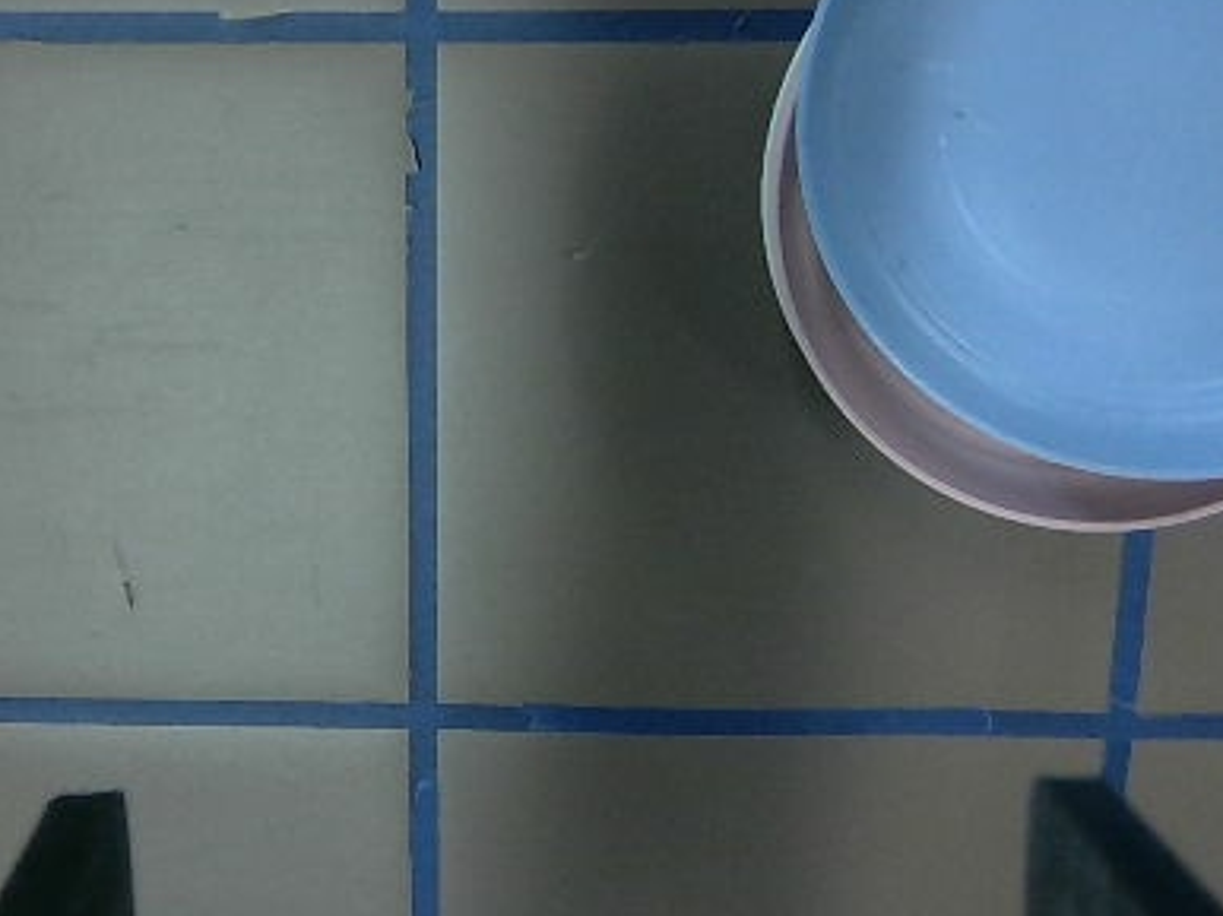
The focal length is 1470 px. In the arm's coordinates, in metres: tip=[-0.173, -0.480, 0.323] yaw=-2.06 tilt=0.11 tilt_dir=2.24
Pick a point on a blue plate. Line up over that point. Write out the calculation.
Blue plate: at (1132, 96)
Where the gripper would land: (537, 257)
Error right in the picture ≈ 0.169 m
Error up in the picture ≈ 0.056 m
Picture right, in the arm's axes = (cos(yaw), sin(yaw)) = (cos(-2.06), sin(-2.06)) = (-0.470, -0.883)
Picture up, in the arm's axes = (-sin(yaw), cos(yaw)) = (0.883, -0.470)
Move = error right × picture right + error up × picture up = 0.169 × (-0.470, -0.883) + 0.056 × (0.883, -0.470) = (-0.030, -0.176) m
Goal = tip + move = (-0.173, -0.480) + (-0.030, -0.176) = (-0.203, -0.656) m
Length of the move = √((-0.030)² + (-0.176)²) = 0.179 m
Lined up before the move (within 0.02 m)? 0.179 ≥ 0.02, so no
